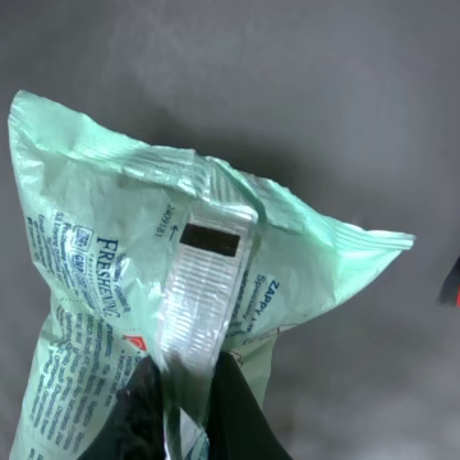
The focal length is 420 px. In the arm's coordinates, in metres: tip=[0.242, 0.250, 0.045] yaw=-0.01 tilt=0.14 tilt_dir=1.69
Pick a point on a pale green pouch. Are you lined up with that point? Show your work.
Pale green pouch: pixel (115, 274)
Where the gripper would land: (187, 377)
Gap right in the picture ≈ -0.017 m
Gap up in the picture ≈ 0.023 m
Picture right, in the arm's axes = (cos(yaw), sin(yaw)) = (cos(-0.01), sin(-0.01)) = (1.000, -0.010)
Picture up, in the arm's axes = (-sin(yaw), cos(yaw)) = (0.010, 1.000)
Move = gap right × picture right + gap up × picture up = -0.017 × (1.000, -0.010) + 0.023 × (0.010, 1.000) = (-0.017, 0.023) m
Target = tip + move = (0.242, 0.250) + (-0.017, 0.023) = (0.225, 0.273) m
Distance to move = √((-0.017)² + 0.023²) = 0.029 m
Lined up (within 0.02 m)? 0.029 ≥ 0.02, so no
